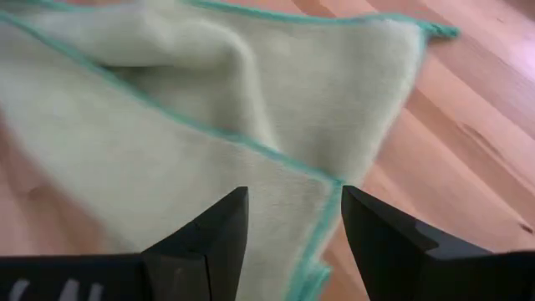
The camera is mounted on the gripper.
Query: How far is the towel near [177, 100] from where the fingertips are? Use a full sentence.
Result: Measured at the fingertips, my distance to the towel near [177, 100] is 153 millimeters.
